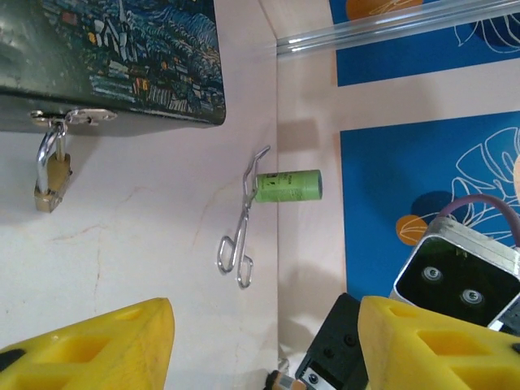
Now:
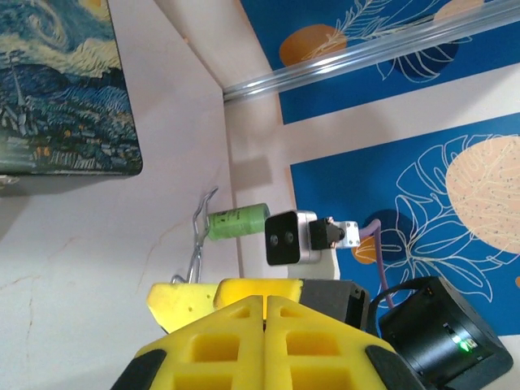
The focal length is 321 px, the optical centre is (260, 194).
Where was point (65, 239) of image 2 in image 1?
[131, 188]
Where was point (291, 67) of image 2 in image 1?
[355, 21]
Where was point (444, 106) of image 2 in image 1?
out of view
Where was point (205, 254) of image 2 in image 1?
[251, 216]
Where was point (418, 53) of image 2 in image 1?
[508, 17]
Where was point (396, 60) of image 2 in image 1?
[478, 24]
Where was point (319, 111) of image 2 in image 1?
[380, 75]
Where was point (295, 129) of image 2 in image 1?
[350, 93]
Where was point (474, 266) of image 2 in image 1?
out of view
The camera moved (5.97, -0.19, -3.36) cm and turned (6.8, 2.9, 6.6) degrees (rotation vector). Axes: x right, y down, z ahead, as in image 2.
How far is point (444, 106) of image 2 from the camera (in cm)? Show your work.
In image 1: out of view, so can't triangulate
Depth by eye ≈ 70.9 cm
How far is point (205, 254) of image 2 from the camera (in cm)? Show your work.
In image 1: (251, 216)
Lens distortion: small
Without the rotation = (251, 216) rotated by (-6.8, -2.9, -6.6) degrees = (239, 257)
Disparity in x = 239 - 205 = 34 px
Pixels from centre = 239 - 260 = -21 px
Depth = (focal length × move right - pixels from centre × move ahead) / disparity = (321 × 5.97 - (-21) × (-3.36)) / 34 = (1916.37 - 70.56) / 34 = 1845.81 / 34 = 54.3 cm
